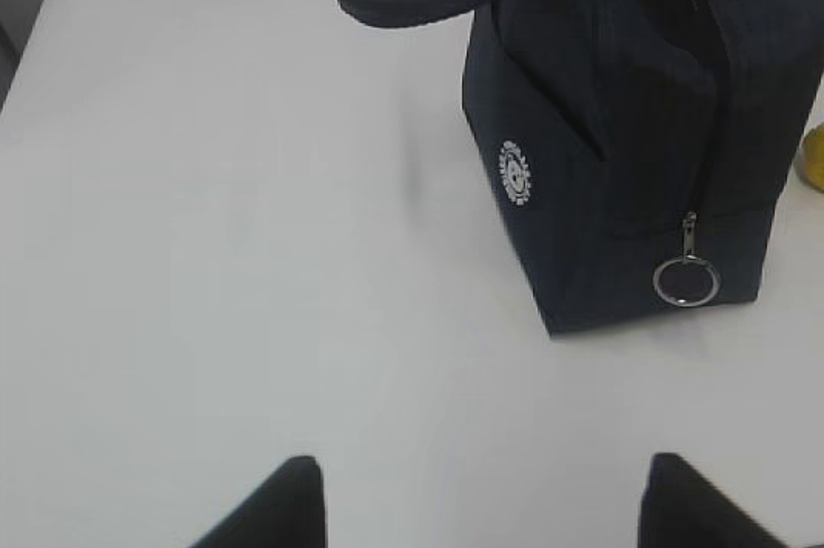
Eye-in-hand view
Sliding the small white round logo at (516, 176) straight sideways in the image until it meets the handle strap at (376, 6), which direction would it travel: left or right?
left

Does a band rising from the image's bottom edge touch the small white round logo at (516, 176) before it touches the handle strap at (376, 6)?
yes

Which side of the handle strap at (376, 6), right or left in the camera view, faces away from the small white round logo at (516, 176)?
left

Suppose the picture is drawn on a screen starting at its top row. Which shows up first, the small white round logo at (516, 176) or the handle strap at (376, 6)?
the handle strap

